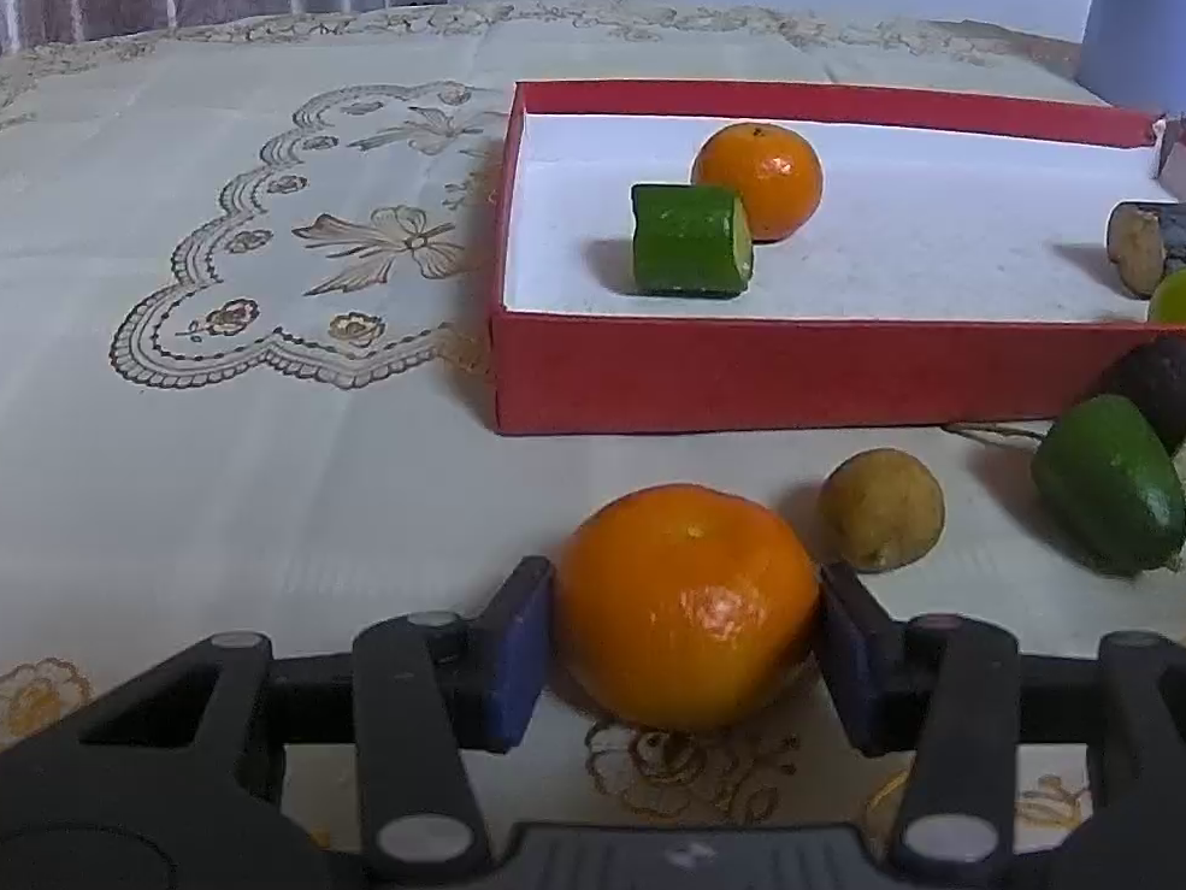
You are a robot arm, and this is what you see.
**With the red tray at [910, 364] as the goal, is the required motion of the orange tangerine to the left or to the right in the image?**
Right.

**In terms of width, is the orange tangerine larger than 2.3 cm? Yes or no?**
Yes.

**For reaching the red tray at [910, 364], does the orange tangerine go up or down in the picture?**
Up.

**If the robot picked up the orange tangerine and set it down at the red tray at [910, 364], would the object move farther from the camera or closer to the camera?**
Farther.

